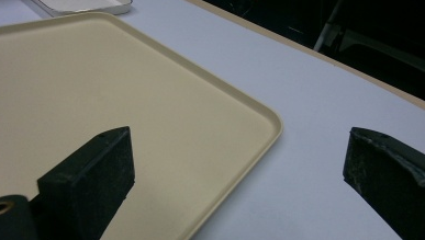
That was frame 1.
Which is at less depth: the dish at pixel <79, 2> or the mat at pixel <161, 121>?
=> The mat.
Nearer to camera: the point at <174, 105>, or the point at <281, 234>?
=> The point at <281, 234>.
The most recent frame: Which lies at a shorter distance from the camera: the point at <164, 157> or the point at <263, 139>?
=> The point at <164, 157>.
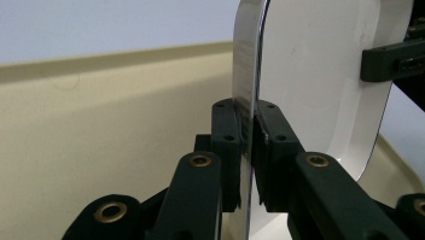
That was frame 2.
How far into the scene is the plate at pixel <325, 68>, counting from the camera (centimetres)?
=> 16.5 centimetres.
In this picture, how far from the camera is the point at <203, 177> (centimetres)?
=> 6.7 centimetres.
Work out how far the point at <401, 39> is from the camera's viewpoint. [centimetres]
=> 17.3 centimetres.
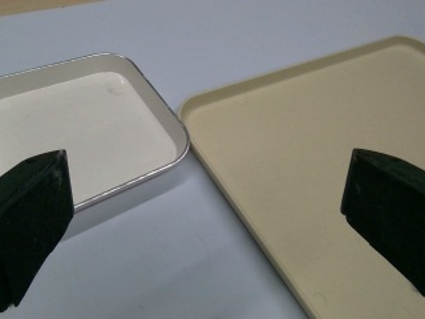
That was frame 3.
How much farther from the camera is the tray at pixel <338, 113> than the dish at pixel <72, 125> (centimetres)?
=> 7.1 centimetres.
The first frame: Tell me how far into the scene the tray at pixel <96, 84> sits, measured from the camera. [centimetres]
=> 29.3 centimetres.
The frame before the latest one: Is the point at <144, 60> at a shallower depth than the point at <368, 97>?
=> No.
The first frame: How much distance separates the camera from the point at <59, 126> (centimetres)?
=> 23.7 centimetres.
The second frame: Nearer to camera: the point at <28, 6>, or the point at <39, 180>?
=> The point at <39, 180>.
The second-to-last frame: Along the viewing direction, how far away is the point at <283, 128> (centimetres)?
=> 8.9 centimetres.
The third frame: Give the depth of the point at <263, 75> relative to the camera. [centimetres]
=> 30.7 centimetres.
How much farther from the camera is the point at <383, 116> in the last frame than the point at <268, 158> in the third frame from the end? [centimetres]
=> 6.7 centimetres.
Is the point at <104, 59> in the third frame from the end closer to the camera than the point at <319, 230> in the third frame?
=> No.
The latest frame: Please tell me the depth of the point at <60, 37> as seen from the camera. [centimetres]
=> 30.8 centimetres.
